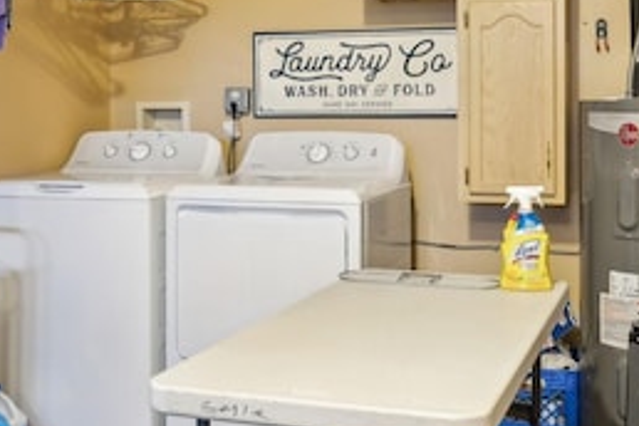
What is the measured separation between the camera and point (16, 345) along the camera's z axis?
3.34m

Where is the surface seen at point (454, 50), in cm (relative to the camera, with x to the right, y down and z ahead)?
(55, -66, 362)

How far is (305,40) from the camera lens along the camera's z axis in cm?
384

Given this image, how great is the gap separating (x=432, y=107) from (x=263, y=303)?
112cm

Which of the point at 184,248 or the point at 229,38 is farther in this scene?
the point at 229,38

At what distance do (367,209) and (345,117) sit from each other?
2.75 ft

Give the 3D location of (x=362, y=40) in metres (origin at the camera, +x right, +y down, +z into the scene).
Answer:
(0.18, -0.72, 3.76)

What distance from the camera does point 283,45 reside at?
3.88 metres

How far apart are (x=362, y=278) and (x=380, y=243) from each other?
0.81 meters

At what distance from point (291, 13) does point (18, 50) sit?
1101 mm

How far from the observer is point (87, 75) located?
4020 millimetres

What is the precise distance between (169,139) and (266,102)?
0.45 metres

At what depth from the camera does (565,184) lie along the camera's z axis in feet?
11.2

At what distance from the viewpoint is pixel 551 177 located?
3.30 m

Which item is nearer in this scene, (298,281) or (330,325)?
(330,325)

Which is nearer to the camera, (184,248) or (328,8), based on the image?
(184,248)

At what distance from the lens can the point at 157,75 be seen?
4.10 m

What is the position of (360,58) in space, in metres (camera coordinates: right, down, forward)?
(0.17, -0.65, 3.77)

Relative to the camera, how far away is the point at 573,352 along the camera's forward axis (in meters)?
3.45

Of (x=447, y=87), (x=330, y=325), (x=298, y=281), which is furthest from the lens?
(x=447, y=87)

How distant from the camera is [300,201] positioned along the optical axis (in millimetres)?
3068

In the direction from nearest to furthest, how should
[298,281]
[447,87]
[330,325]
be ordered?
[330,325] → [298,281] → [447,87]

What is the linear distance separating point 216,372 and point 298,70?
2427 mm
